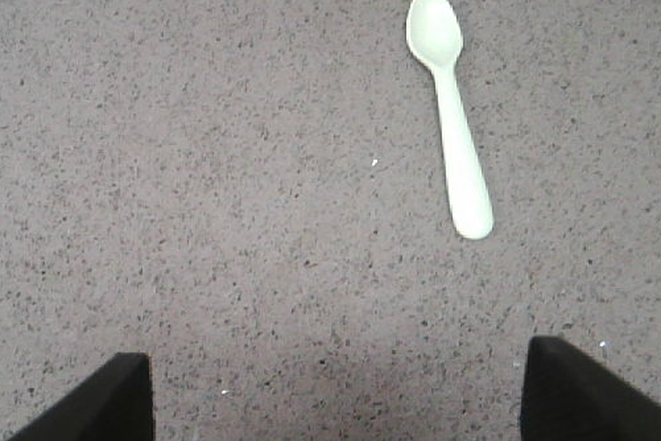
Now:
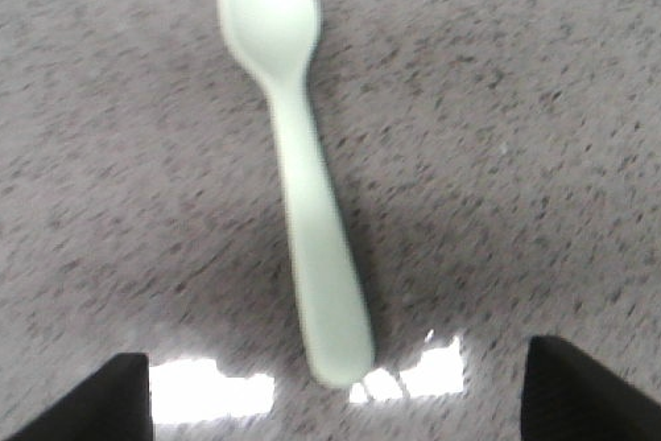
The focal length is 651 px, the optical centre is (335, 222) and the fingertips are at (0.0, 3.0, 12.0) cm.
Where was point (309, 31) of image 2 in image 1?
[457, 47]
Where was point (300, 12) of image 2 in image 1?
[453, 37]
